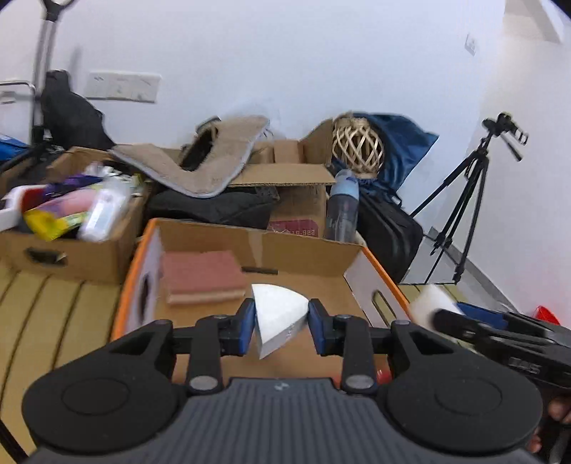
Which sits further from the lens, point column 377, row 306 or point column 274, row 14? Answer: Point column 274, row 14
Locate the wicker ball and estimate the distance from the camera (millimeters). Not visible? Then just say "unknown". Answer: column 356, row 146, 779 mm
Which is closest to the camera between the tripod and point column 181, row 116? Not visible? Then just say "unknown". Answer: Point column 181, row 116
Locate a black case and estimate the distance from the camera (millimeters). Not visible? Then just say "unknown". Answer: column 388, row 232, 492 mm
